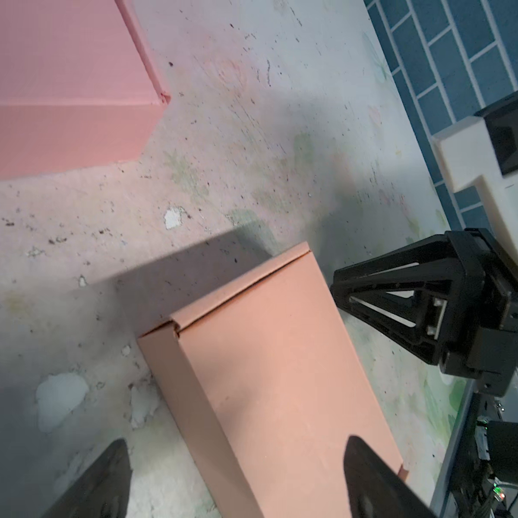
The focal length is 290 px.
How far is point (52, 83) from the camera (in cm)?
10.4
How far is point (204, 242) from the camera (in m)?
0.182
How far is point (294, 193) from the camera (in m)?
0.254
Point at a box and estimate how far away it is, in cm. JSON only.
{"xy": [252, 358], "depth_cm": 13.1}
